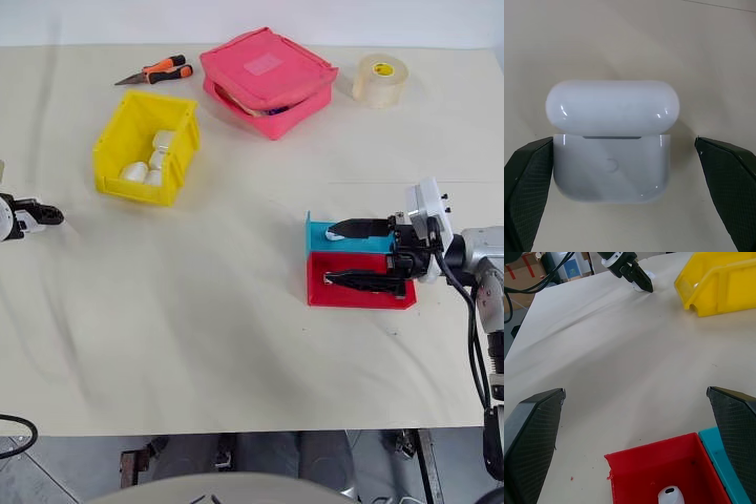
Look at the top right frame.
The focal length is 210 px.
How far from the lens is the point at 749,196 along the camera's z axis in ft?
0.22

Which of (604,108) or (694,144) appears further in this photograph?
(694,144)

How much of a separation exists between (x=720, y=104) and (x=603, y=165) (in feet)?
0.21

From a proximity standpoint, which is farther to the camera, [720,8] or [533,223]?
[720,8]

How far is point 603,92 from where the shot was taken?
0.07 m

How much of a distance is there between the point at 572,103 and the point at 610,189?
38 mm

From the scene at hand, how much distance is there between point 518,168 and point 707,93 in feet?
0.29

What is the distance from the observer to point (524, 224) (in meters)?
0.06

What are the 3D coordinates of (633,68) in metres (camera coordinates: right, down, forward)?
(0.001, -0.028, 0.103)

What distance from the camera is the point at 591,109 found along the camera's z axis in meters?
0.07

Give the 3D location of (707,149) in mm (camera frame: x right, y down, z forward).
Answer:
(33, 10, 90)

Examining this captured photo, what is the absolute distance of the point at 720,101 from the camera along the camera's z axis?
10.5 centimetres

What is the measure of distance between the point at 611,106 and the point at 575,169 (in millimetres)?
31

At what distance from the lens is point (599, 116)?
2.95 inches

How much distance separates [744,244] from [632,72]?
0.08 m

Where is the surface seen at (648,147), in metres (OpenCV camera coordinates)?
(0.007, 0.009, 0.084)

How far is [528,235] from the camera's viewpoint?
64mm

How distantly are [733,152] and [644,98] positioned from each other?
37 millimetres

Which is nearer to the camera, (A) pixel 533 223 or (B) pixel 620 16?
(A) pixel 533 223

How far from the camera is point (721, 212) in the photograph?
82mm

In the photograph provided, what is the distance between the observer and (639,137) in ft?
0.27
